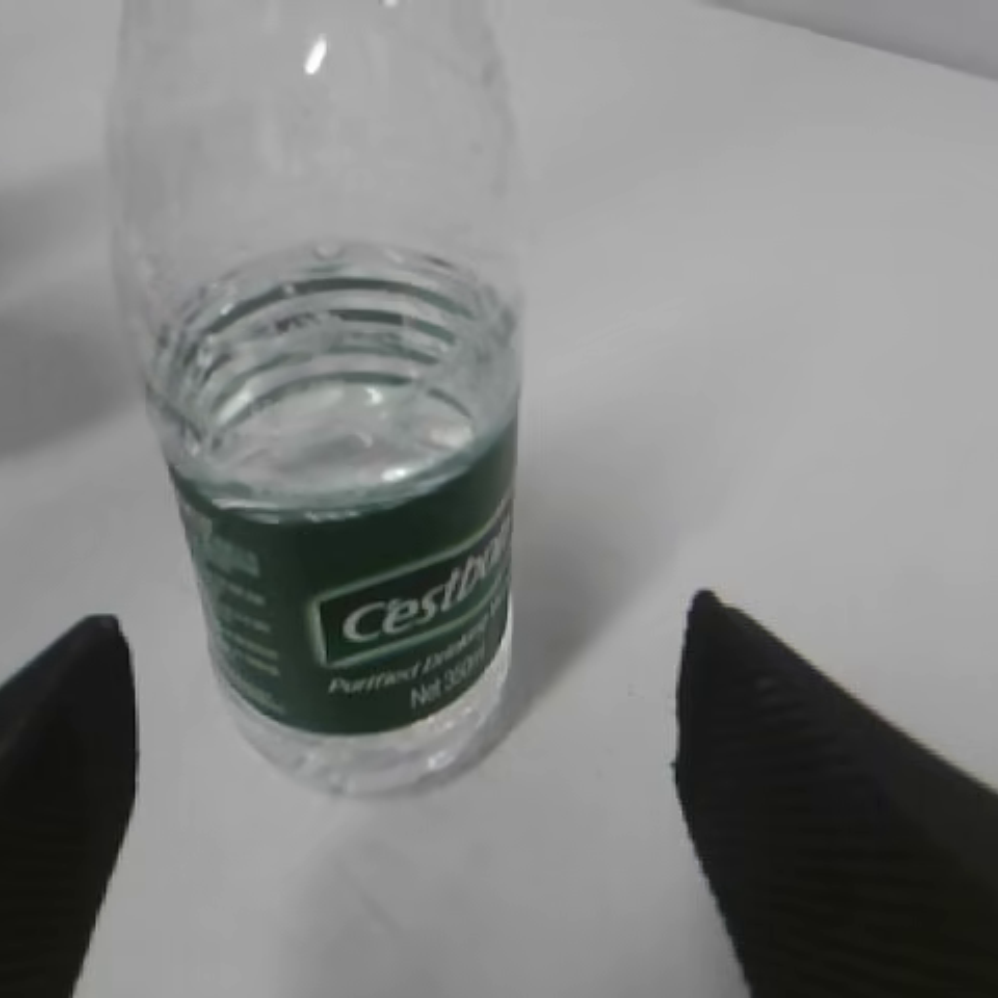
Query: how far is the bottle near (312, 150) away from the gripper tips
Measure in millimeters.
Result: Approximately 318mm.
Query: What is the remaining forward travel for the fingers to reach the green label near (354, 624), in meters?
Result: The green label near (354, 624): 0.030m.
